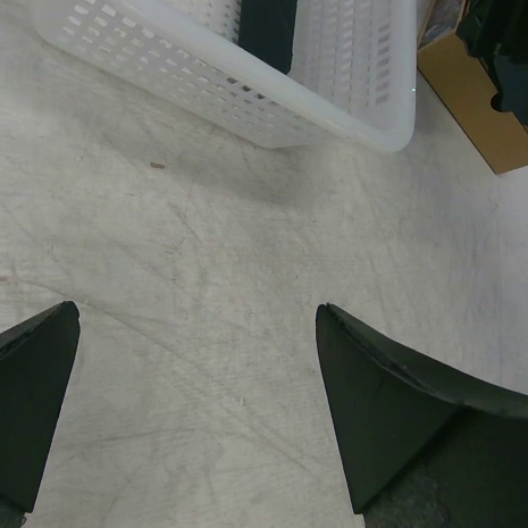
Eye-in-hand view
| the basket near (164, 36) offset from fingertips along pointing direction | 12.8 centimetres. |
| the basket near (164, 36) lateral side vs the fingertips | Left. |
